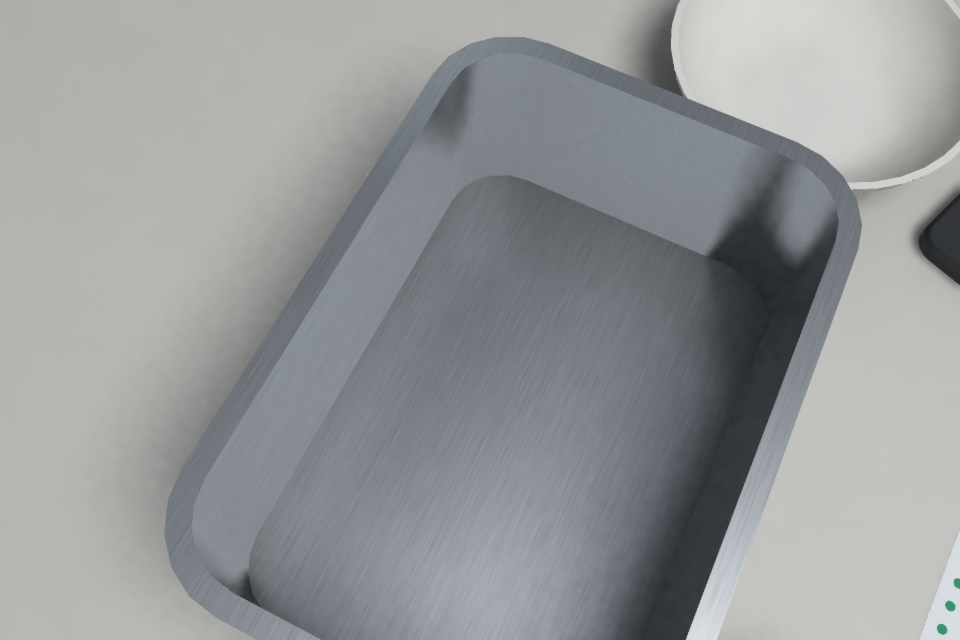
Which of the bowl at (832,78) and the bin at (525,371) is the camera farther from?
bowl
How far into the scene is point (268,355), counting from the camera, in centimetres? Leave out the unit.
27
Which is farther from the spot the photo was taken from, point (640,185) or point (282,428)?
point (640,185)
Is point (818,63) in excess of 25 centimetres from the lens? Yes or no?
yes
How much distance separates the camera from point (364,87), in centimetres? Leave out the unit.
41
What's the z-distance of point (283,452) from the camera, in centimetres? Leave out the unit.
31
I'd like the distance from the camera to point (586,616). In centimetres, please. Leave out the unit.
32
